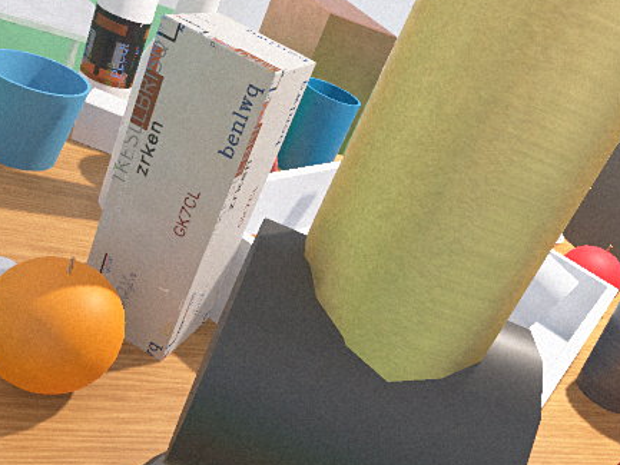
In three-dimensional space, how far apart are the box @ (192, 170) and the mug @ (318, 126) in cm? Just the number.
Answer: 45.1
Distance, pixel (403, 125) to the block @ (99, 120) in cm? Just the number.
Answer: 54.1
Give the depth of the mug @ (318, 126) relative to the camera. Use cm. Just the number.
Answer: 85.3
